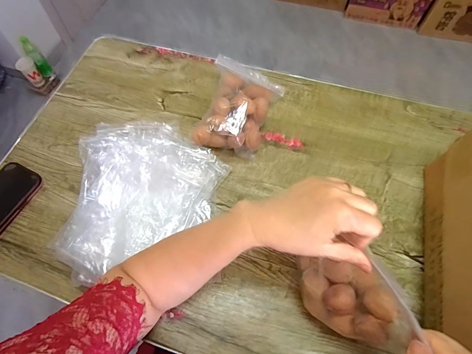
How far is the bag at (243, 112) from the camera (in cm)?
53.9
